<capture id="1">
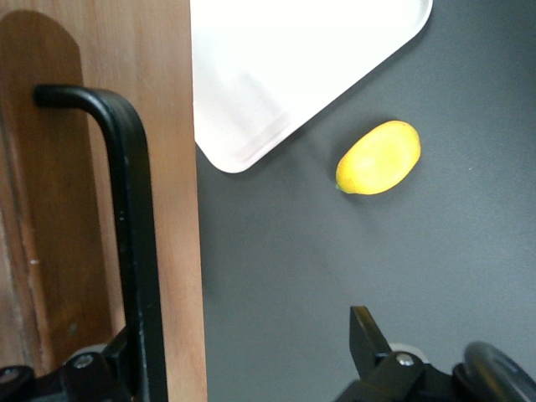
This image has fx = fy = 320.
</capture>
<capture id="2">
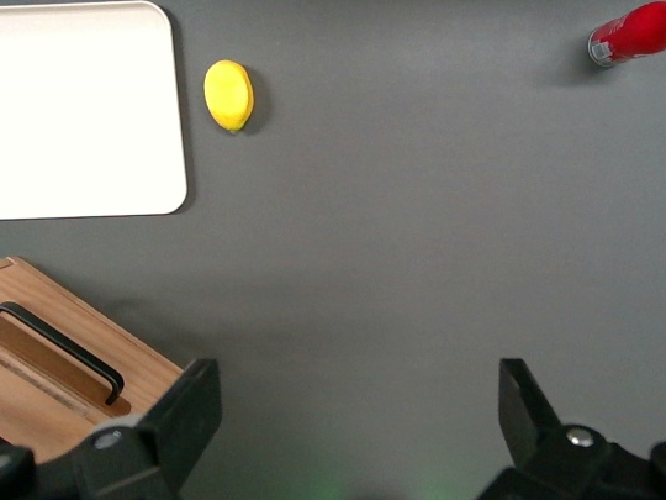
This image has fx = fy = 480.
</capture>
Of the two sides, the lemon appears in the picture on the left.
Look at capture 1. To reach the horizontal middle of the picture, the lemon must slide left.
